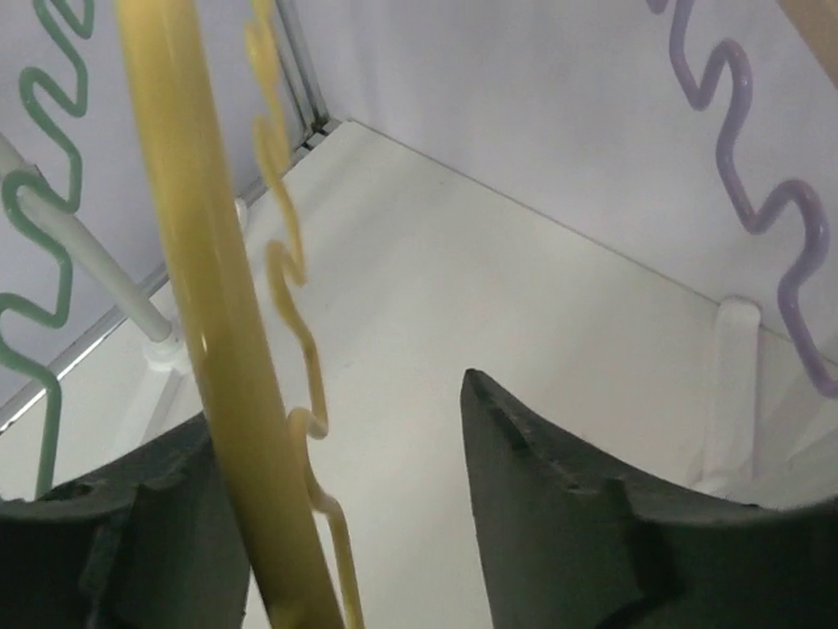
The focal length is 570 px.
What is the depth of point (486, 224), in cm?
59.6
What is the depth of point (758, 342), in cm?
48.0
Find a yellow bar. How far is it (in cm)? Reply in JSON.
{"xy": [159, 26], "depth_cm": 7.5}
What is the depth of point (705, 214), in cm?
44.6
